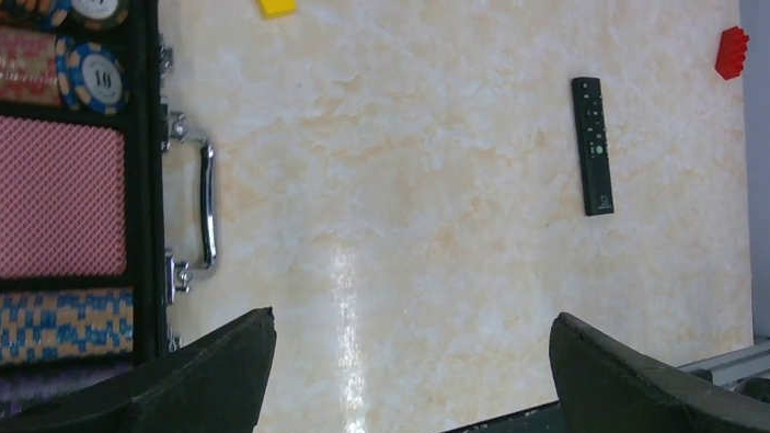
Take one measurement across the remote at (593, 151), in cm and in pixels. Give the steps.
Actual span ~ 15.0 cm
Opposite edges: (585, 77), (600, 214)
Span in the image = sqrt((600 - 585)**2 + (214 - 77)**2) = 138 px
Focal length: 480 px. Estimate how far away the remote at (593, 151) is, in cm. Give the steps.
Distance from the camera = focal length * actual span / span in the image = 480 * 15.0 / 138 = 52.2 cm
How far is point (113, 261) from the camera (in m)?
0.284
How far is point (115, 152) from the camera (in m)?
0.285
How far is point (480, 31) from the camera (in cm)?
45.7
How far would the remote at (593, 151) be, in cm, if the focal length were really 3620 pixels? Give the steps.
Distance from the camera = focal length * actual span / span in the image = 3620 * 15.0 / 138 = 393.5 cm
